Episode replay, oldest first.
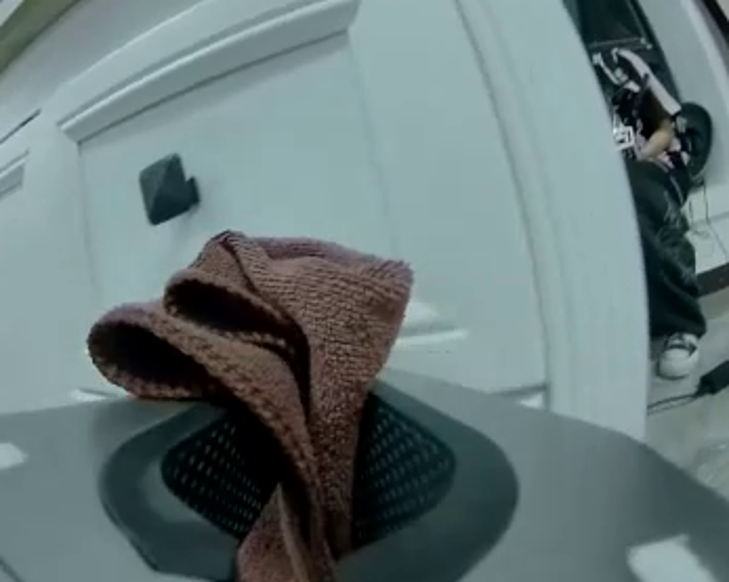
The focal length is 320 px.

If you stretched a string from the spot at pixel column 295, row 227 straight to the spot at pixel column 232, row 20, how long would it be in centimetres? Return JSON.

{"value_cm": 11.3}

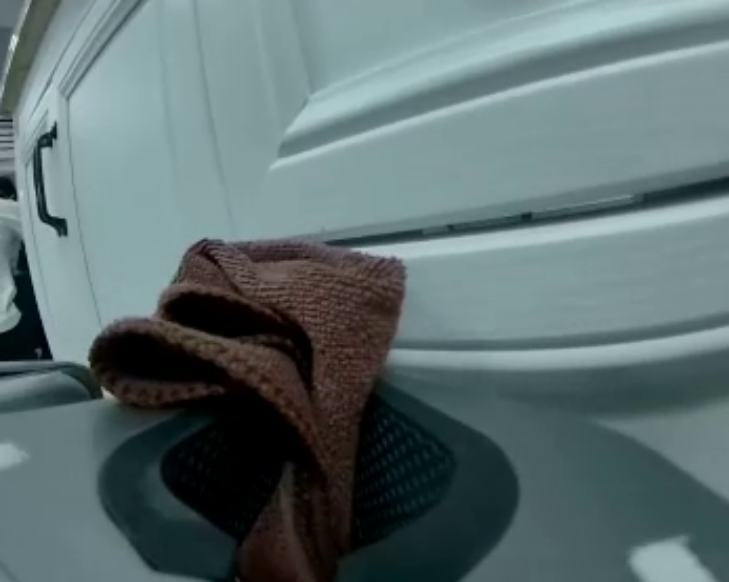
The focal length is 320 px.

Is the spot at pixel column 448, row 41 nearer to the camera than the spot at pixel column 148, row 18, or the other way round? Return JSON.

{"value": "spot at pixel column 448, row 41"}

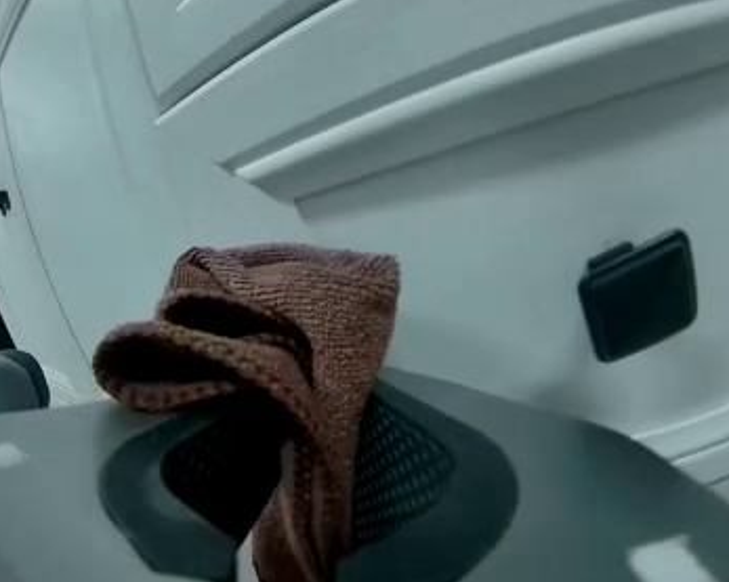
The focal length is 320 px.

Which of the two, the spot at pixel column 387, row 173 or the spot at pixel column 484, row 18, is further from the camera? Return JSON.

{"value": "spot at pixel column 387, row 173"}

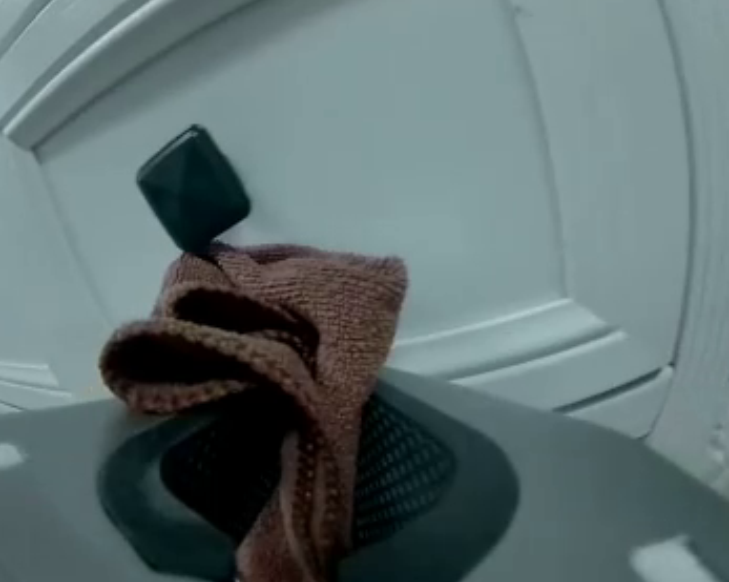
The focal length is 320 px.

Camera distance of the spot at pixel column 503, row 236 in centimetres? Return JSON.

{"value_cm": 9.5}

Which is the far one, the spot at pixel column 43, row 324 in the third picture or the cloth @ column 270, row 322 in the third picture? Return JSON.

{"value": "spot at pixel column 43, row 324 in the third picture"}

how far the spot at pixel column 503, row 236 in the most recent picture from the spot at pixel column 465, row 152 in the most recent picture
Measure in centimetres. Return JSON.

{"value_cm": 2.9}

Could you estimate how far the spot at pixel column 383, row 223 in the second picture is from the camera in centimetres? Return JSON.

{"value_cm": 9.3}

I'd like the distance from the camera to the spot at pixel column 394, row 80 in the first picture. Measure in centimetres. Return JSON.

{"value_cm": 11.4}

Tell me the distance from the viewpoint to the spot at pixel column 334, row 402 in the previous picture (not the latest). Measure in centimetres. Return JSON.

{"value_cm": 9.0}

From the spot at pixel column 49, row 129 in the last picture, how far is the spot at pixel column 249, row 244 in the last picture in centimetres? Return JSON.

{"value_cm": 10.6}

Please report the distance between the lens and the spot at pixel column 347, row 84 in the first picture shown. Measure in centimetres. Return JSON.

{"value_cm": 11.9}

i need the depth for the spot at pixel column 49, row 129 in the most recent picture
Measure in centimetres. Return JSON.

{"value_cm": 8.3}

